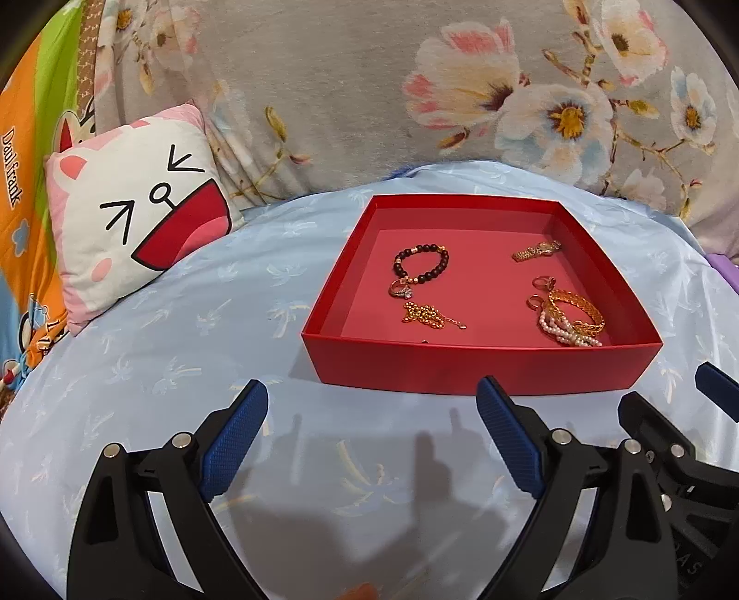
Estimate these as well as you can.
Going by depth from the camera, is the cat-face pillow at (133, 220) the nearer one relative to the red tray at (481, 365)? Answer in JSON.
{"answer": false}

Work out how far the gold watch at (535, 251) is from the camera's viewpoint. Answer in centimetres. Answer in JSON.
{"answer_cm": 28.1}

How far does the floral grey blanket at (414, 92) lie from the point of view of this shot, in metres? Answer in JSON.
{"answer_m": 0.334}

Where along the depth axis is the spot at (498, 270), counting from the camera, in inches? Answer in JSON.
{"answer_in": 10.6}

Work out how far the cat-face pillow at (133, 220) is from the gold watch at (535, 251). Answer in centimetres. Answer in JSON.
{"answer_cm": 53.8}

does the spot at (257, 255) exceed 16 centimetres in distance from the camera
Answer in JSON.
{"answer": true}

